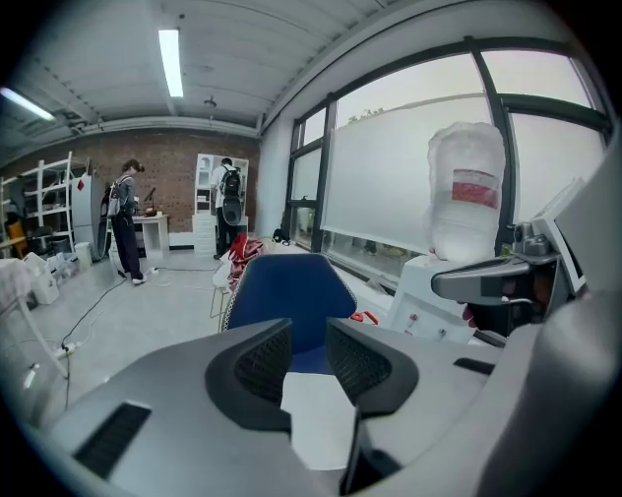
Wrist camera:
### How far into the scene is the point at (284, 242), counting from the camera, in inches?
The camera is 97.9 inches from the point at (284, 242).

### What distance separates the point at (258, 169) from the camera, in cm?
It's about 311.2 centimetres away.

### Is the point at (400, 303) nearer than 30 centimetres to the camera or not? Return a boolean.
False

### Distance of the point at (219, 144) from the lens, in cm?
Looks like 248.2 centimetres.

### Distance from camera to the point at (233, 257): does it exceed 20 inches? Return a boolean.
True

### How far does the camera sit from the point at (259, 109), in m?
Maybe 2.241 metres.

